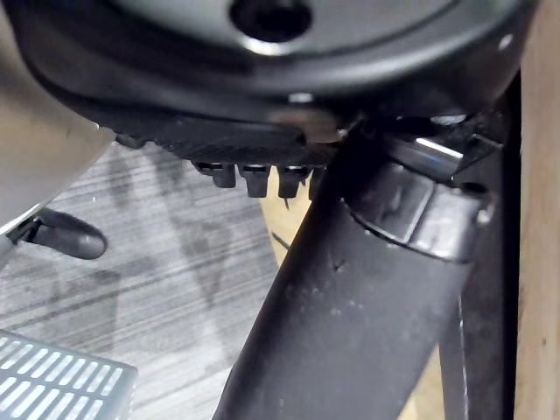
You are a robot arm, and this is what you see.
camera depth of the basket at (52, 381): 24.9 cm
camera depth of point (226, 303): 68.5 cm
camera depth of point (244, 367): 6.2 cm
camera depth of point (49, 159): 12.4 cm
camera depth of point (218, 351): 70.6 cm
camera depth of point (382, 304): 5.3 cm
